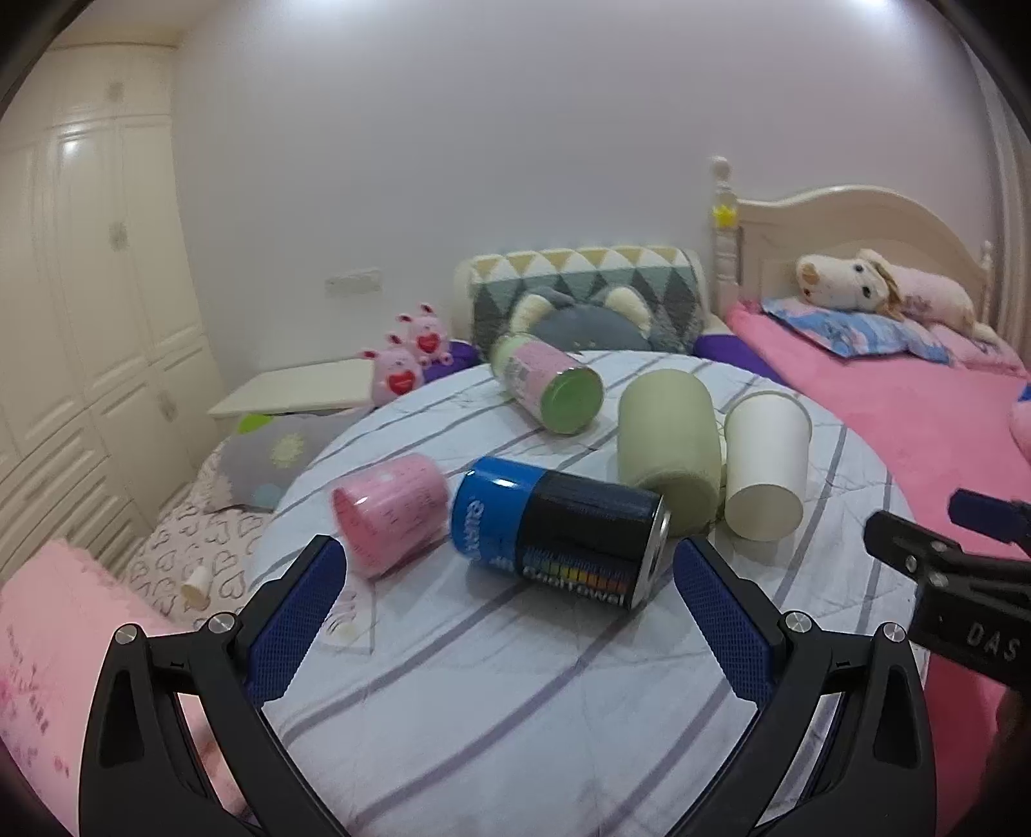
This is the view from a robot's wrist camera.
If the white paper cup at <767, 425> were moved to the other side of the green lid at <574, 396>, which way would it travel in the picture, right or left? Left.
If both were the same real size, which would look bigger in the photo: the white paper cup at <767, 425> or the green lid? The white paper cup.
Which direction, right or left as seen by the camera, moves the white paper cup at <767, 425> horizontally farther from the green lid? Right.
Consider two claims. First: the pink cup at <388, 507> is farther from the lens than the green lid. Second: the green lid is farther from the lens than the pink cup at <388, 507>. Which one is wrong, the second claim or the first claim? The first claim.
